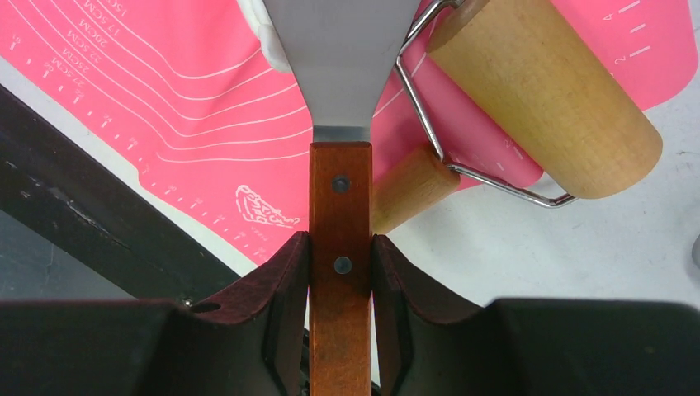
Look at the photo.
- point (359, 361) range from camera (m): 0.135
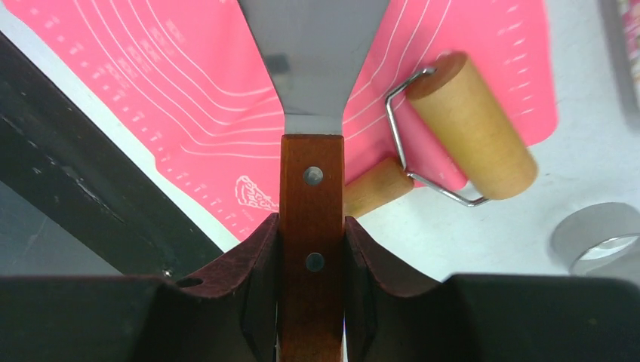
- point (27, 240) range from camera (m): 0.355
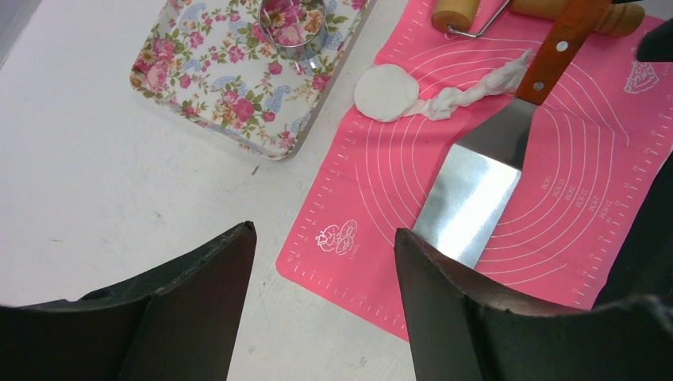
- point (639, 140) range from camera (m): 0.331
